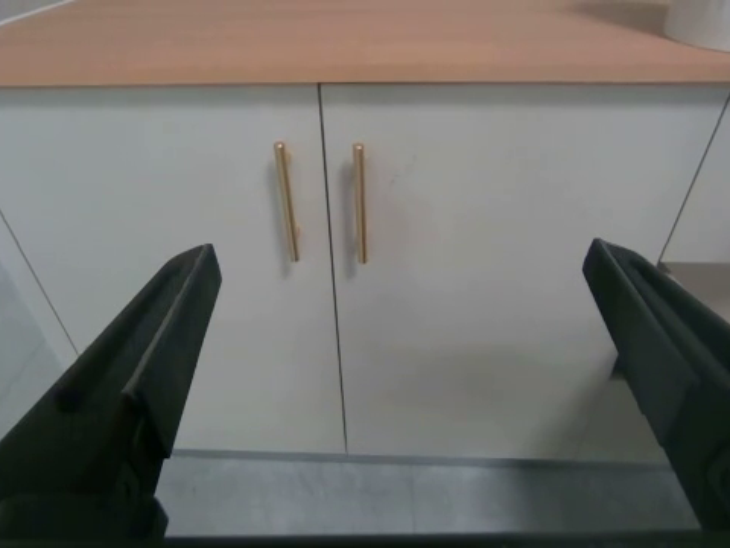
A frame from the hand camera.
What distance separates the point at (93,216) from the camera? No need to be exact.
0.56 m
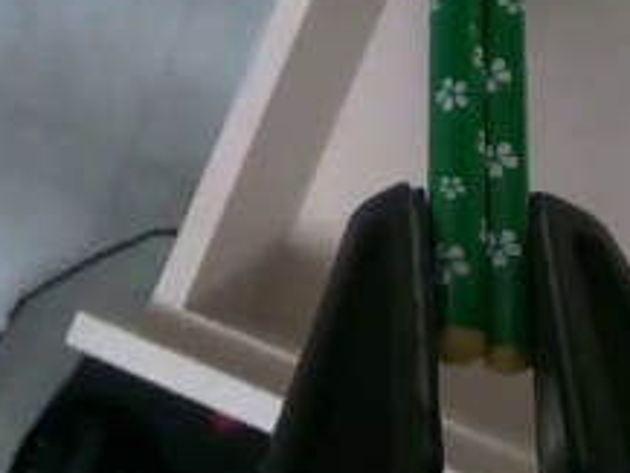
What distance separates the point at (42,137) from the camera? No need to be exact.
1.09 m
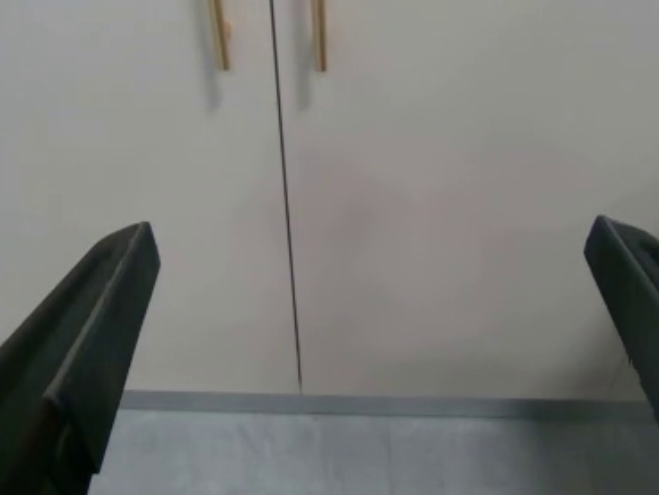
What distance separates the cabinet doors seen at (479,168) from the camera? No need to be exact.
0.53 m
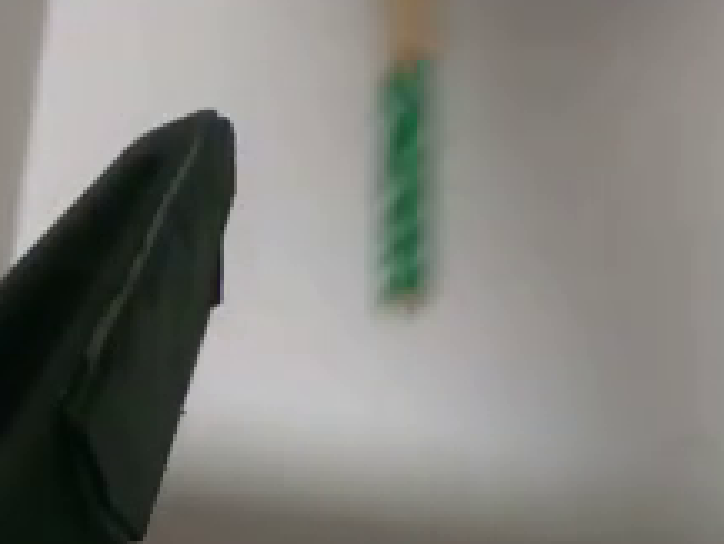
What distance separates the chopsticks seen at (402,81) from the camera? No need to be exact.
0.35 m
